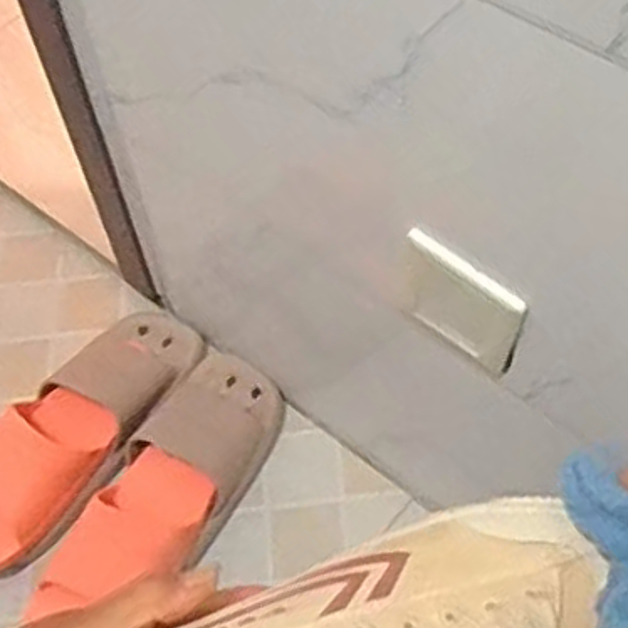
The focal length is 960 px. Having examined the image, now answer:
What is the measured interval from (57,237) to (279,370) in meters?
0.290

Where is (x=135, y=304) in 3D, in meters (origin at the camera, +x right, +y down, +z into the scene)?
(-0.182, -0.012, 1.001)

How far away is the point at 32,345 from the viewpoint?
1.000 metres

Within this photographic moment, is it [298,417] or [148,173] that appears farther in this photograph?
[298,417]

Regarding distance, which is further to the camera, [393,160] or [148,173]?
[393,160]

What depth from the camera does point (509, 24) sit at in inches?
33.24

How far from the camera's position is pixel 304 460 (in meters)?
0.927

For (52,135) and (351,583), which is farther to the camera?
(52,135)

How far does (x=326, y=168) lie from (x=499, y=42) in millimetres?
207

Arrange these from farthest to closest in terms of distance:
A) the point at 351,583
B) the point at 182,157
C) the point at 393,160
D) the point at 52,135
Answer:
the point at 52,135 > the point at 393,160 > the point at 182,157 > the point at 351,583

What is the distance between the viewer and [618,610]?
331 millimetres

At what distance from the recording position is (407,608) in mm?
348

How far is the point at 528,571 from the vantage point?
1.202 ft

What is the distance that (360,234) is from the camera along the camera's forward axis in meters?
0.967

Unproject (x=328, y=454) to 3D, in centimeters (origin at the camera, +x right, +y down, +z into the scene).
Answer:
(1.5, 13.1, 93.1)

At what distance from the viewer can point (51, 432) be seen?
0.902m

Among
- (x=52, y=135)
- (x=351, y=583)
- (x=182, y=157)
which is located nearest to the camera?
(x=351, y=583)

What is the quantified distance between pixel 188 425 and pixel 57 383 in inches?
5.11

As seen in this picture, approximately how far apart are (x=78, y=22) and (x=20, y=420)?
36.3cm

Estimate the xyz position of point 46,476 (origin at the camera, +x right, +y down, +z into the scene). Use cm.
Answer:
(-23.3, 13.9, 87.5)

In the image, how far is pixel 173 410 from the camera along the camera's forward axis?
3.011ft

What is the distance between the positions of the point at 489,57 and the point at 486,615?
630mm

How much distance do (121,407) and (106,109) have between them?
29.6 centimetres
